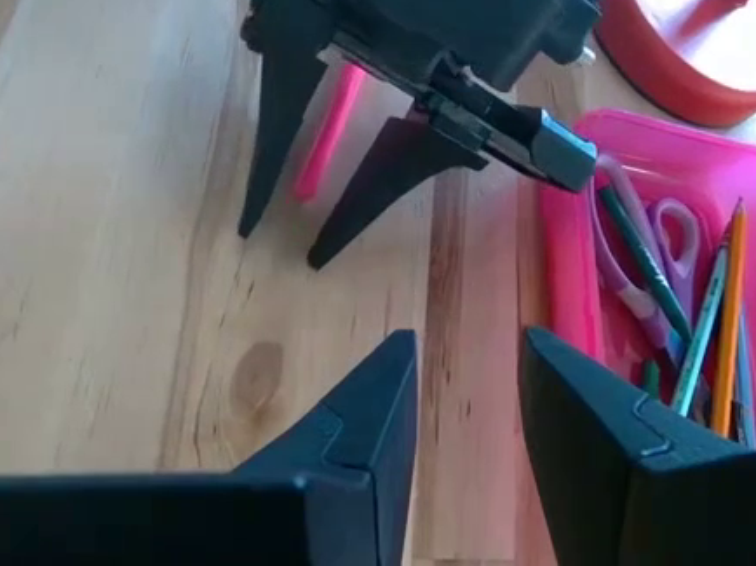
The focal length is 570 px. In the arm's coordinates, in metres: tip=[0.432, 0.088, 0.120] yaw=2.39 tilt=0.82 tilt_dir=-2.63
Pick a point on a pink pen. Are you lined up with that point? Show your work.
Pink pen: at (330, 131)
Where the gripper would land, going straight down: (345, 420)
Gap right in the image ~ -0.015 m
Gap up in the image ~ 0.119 m
Image right, in the arm's axes = (cos(yaw), sin(yaw)) = (cos(2.39), sin(2.39)) = (-0.731, 0.683)
Image up, in the arm's axes = (-sin(yaw), cos(yaw)) = (-0.683, -0.731)
Move = gap right * image right + gap up * image up = -0.015 * (-0.731, 0.683) + 0.119 * (-0.683, -0.731) = (-0.070, -0.097) m
Target = tip + move = (0.432, 0.088) + (-0.070, -0.097) = (0.362, -0.009) m
Length of the move = sqrt((-0.070)**2 + (-0.097)**2) = 0.120 m
Lined up (within 0.02 m)? 0.120 >= 0.02, so no
